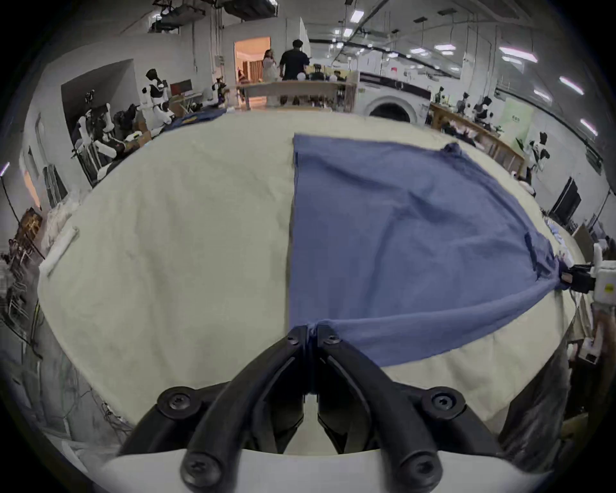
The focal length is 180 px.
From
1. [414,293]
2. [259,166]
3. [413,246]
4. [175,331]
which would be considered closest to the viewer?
[175,331]

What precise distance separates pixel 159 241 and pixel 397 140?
0.62 m

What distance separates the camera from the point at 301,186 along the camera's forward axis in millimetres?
240

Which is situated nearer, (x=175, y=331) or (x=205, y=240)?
(x=175, y=331)

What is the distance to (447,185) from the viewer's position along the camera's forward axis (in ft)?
0.92

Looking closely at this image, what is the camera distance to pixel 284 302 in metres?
0.15

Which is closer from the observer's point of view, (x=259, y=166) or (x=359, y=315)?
(x=359, y=315)

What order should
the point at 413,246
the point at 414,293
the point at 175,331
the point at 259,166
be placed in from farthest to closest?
the point at 259,166 > the point at 413,246 > the point at 414,293 > the point at 175,331

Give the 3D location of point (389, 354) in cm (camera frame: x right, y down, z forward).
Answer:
(7.3, 9.7, 13.6)

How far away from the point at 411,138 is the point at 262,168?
56.0 centimetres

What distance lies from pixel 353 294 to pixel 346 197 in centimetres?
12.9

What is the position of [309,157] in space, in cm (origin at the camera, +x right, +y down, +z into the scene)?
(0.1, -15.7, 29.6)

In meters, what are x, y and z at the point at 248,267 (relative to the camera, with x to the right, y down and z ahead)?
(-0.056, 0.019, 0.164)

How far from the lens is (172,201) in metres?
0.23

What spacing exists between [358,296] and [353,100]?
1.41 metres

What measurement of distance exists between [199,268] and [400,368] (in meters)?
0.21

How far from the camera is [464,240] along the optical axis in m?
0.19

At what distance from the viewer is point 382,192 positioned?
0.772ft

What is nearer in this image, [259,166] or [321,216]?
[321,216]

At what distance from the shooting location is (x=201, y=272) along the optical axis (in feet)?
0.52

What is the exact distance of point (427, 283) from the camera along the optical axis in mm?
163

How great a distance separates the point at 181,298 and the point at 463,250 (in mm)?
329

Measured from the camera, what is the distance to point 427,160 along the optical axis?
1.142ft
